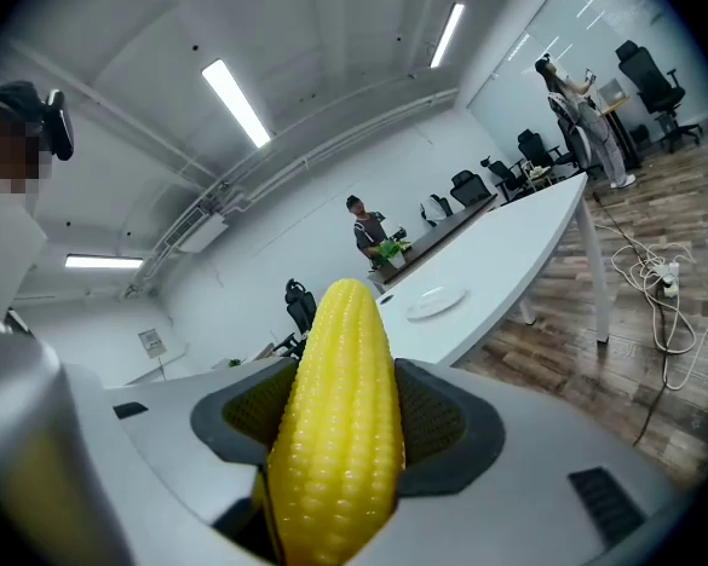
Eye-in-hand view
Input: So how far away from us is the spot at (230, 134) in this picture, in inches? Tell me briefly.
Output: Seen from the camera, the spot at (230, 134) lies at a depth of 77.4in.
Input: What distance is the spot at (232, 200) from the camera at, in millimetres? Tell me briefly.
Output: The distance between the lens and the spot at (232, 200) is 2512mm.
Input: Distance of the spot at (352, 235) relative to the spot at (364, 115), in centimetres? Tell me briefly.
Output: Between the spot at (364, 115) and the spot at (352, 235), the distance is 243.1cm.
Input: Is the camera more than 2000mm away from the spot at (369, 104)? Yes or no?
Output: Yes
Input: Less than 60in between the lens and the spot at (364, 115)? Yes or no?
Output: No
